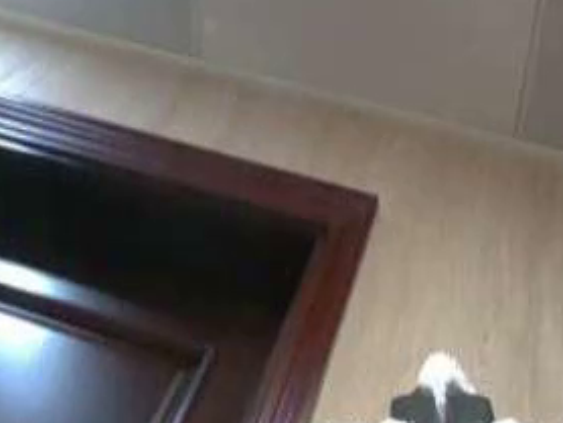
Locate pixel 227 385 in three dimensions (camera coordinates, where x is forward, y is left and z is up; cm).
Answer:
(97.5, 7.2, -18.6)

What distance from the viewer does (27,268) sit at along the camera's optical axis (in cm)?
113.9

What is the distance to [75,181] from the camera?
44.35 inches

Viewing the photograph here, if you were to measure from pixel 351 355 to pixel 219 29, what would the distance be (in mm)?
616

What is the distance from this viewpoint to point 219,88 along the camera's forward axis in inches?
50.86

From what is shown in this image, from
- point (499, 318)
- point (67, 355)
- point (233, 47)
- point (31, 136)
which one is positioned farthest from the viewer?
point (233, 47)

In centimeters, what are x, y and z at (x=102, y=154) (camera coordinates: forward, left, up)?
(111.0, 27.5, 6.7)

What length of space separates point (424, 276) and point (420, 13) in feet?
1.22

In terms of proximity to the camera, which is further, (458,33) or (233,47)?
(233,47)

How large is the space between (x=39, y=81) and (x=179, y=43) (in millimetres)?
252

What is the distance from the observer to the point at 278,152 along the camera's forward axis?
116.4 centimetres

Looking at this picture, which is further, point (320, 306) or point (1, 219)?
point (1, 219)

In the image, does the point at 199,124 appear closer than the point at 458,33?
No

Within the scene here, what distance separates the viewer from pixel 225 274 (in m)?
1.09

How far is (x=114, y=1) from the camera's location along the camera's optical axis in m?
1.35

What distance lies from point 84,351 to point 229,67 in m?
0.49

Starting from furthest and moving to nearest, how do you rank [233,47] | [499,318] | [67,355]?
[233,47] > [67,355] > [499,318]

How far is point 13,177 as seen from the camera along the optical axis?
1170 millimetres

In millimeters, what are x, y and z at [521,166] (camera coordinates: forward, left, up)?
(1122, -425, 59)

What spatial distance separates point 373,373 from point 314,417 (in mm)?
90

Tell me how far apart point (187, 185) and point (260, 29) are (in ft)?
1.02

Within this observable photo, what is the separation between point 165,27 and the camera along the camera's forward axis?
1329 mm

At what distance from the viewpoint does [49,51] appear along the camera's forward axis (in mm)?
1380
